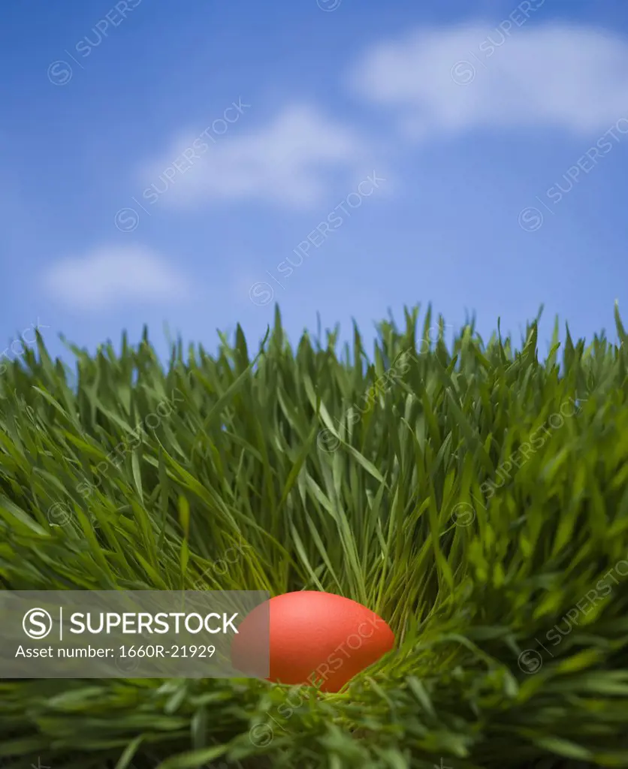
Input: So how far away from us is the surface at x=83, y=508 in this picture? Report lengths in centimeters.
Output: 46
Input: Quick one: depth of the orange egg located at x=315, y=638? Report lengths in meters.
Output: 0.43
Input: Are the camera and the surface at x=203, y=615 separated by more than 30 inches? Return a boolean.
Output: False
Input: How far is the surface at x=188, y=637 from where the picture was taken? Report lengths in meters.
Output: 0.43
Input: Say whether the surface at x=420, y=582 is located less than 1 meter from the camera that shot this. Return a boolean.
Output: True
